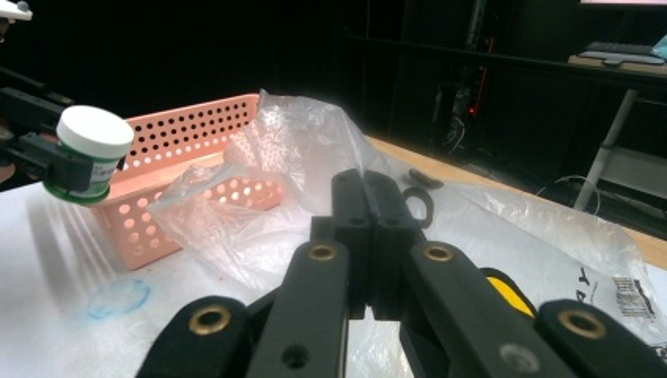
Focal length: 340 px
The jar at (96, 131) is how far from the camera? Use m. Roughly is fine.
0.21

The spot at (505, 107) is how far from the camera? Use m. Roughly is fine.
1.86

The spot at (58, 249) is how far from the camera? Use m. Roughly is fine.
0.35

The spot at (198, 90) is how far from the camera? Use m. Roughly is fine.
1.22

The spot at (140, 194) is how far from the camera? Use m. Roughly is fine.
0.30

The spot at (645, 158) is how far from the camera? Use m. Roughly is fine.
1.31

